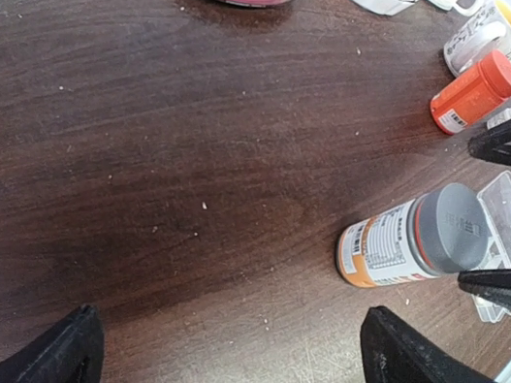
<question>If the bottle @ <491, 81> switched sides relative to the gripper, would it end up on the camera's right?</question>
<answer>no</answer>
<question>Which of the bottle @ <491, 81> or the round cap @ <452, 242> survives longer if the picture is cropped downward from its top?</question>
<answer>the round cap</answer>
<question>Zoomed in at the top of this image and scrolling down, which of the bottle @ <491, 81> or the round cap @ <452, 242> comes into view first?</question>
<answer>the bottle</answer>
